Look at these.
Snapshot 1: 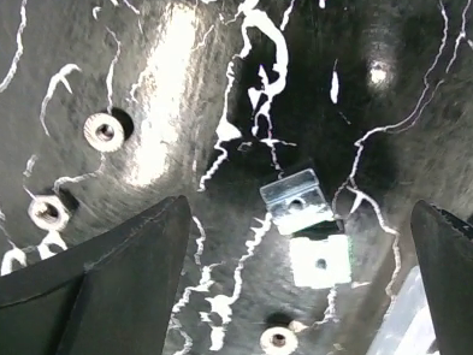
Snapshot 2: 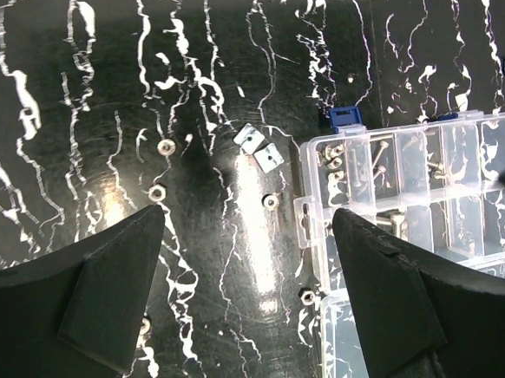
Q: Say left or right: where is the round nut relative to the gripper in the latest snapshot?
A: left
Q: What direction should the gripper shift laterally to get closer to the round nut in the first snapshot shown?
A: left
